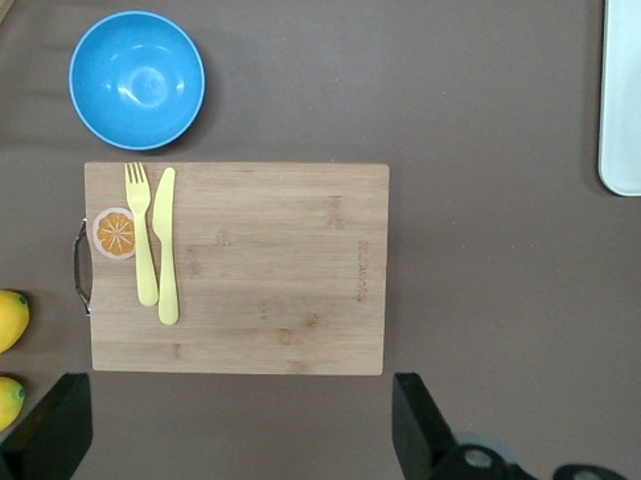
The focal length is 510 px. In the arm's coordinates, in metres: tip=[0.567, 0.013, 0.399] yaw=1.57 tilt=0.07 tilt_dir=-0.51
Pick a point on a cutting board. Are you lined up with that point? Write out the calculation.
Cutting board: pixel (280, 241)
Going straight down, the gripper lands at: (277, 196)
Offset right in the picture ≈ 0.002 m
Offset up in the picture ≈ -0.049 m
Picture right, in the arm's axes = (cos(yaw), sin(yaw)) = (cos(1.57), sin(1.57)) = (0.001, 1.000)
Picture up, in the arm's axes = (-sin(yaw), cos(yaw)) = (-1.000, 0.001)
Move = offset right × picture right + offset up × picture up = 0.002 × (0.001, 1.000) + (-0.049) × (-1.000, 0.001) = (0.049, 0.002) m
New position = tip + move = (0.567, 0.013) + (0.049, 0.002) = (0.616, 0.015) m
Distance to move = √(0.049² + 0.002²) = 0.049 m
Lined up (within 0.02 m)? 0.049 ≥ 0.02, so no
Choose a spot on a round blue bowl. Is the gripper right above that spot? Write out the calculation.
Round blue bowl: pixel (136, 82)
Going straight down, the gripper lands at: (277, 196)
Offset right in the picture ≈ -0.147 m
Offset up in the picture ≈ 0.123 m
Picture right, in the arm's axes = (cos(yaw), sin(yaw)) = (cos(1.57), sin(1.57)) = (0.001, 1.000)
Picture up, in the arm's axes = (-sin(yaw), cos(yaw)) = (-1.000, 0.001)
Move = offset right × picture right + offset up × picture up = -0.147 × (0.001, 1.000) + 0.123 × (-1.000, 0.001) = (-0.123, -0.147) m
New position = tip + move = (0.567, 0.013) + (-0.123, -0.147) = (0.444, -0.134) m
Distance to move = √((-0.123)² + (-0.147)²) = 0.192 m
Lined up (within 0.02 m)? 0.192 ≥ 0.02, so no
